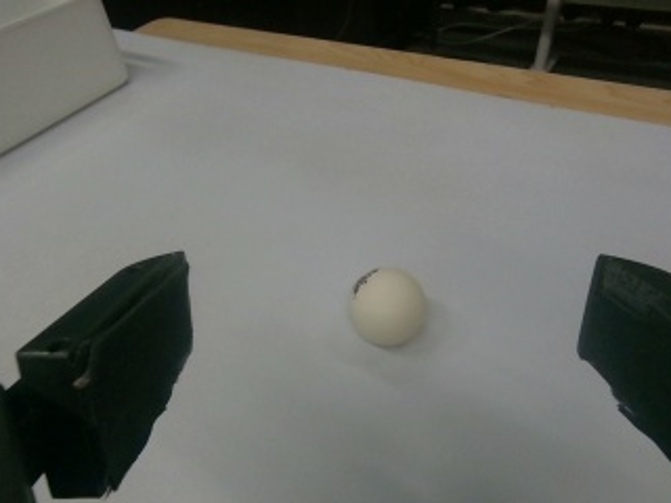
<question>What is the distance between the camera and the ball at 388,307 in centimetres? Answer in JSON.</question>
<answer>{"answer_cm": 22.1}</answer>
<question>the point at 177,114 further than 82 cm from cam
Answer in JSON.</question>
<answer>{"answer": false}</answer>
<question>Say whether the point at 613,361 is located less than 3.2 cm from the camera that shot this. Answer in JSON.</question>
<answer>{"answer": false}</answer>
